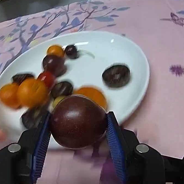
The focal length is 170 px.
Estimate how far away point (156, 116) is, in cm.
19.1
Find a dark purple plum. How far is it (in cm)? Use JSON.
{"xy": [77, 125], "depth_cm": 10.2}
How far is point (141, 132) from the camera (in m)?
0.18
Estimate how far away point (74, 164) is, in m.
0.17
